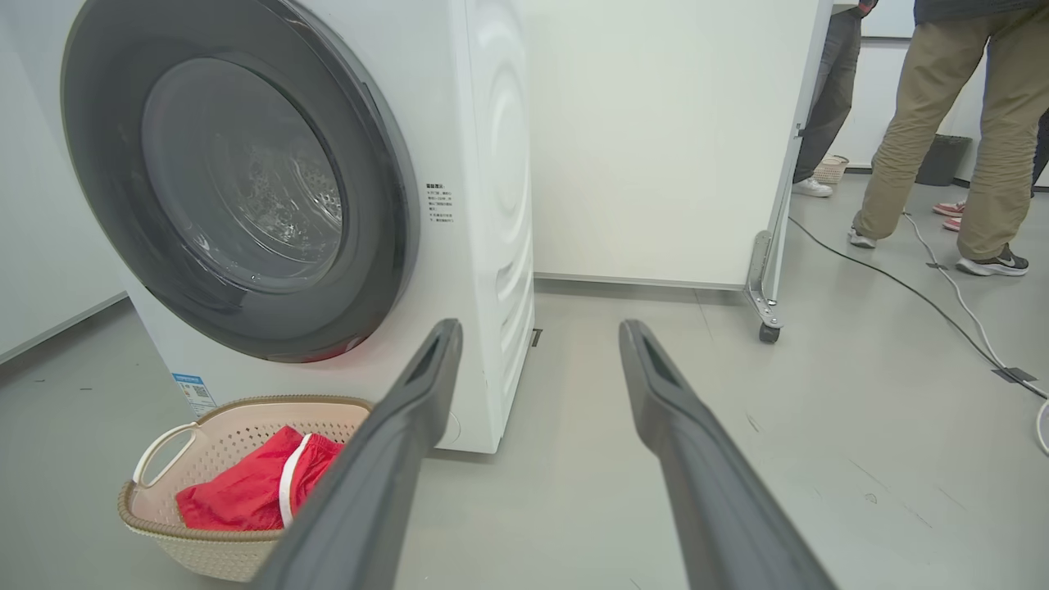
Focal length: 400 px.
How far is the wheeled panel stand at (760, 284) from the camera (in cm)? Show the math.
Real span ≈ 25.0 cm
Endpoints: (755, 238), (767, 342)
Apparent span = √((767 - 755)² + (342 - 238)²) = 105 px
Distance from the camera = focal length × real span / apparent span = 400 × 25.0 / 105 = 95.2 cm
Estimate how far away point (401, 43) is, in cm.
37.0
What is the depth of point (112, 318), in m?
1.159
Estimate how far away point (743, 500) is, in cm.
6.2
